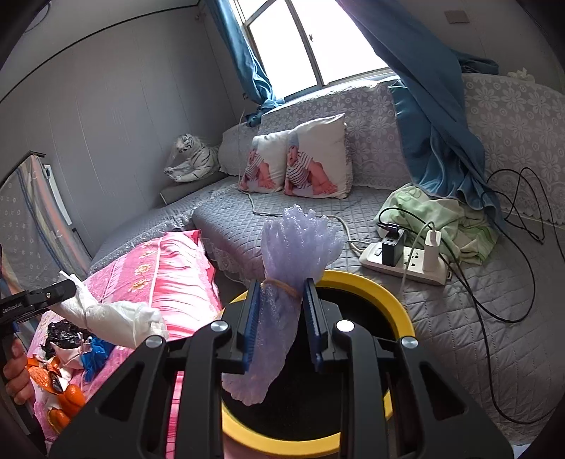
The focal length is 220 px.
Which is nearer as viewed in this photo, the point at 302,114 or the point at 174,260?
the point at 174,260

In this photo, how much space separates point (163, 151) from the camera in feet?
6.689

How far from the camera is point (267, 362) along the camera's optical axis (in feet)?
0.356

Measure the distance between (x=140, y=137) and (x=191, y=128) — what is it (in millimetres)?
614

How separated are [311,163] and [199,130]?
1884 mm

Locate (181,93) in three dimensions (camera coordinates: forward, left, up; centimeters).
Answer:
(195.7, 116.6, 157.2)

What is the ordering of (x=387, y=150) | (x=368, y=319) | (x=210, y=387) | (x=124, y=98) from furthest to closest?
(x=124, y=98), (x=387, y=150), (x=368, y=319), (x=210, y=387)

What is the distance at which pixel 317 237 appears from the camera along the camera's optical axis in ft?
0.430

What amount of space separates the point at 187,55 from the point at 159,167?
1.478 m

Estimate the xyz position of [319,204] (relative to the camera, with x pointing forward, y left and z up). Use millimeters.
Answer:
(878, -150, 103)

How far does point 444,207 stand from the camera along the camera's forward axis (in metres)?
0.418

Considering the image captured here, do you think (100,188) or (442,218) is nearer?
(442,218)

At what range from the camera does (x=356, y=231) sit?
0.600 metres

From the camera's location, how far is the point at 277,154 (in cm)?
119.7

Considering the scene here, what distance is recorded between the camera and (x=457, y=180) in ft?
1.478

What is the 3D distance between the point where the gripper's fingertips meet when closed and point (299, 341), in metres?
0.185

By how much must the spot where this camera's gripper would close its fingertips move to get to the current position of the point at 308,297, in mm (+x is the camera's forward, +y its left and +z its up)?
(-30, -11, 4)

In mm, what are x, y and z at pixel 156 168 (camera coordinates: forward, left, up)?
(2032, 1386, 668)

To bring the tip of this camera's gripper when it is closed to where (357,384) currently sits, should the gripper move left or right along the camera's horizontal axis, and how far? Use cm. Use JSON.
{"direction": "right", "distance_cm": 2.0}

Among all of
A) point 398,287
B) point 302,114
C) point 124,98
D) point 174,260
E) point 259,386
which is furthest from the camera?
point 124,98

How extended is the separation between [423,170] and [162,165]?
7.808ft

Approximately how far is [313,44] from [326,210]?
145.5cm

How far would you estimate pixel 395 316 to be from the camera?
8.89 inches

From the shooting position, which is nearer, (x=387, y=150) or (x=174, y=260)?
(x=174, y=260)

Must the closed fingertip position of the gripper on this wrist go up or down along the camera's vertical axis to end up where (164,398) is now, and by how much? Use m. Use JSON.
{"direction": "down", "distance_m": 0.018}

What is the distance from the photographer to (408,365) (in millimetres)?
51

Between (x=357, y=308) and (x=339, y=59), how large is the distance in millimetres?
1670
